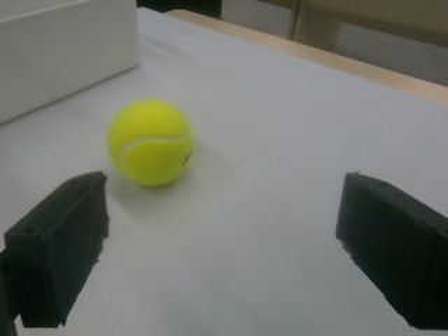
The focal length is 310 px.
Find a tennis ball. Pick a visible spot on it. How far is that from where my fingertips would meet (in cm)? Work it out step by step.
Where the fingertips would meet: at (219, 185), depth ≈ 11.2 cm
Tennis ball: at (149, 133), depth ≈ 21.3 cm
Ahead = object depth - fingertip depth = 21.3 - 11.2 = 10.1 cm
Right of the fingertips ≈ -4.1 cm
Down from the fingertips ≈ -3.0 cm
Total distance = √(ahead² + right² + down²) = √(10.1² + (-4.1)² + (-3.0)²) = 11.3 cm
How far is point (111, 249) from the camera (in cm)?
21.1
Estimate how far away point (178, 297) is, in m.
0.187
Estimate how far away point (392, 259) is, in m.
0.076
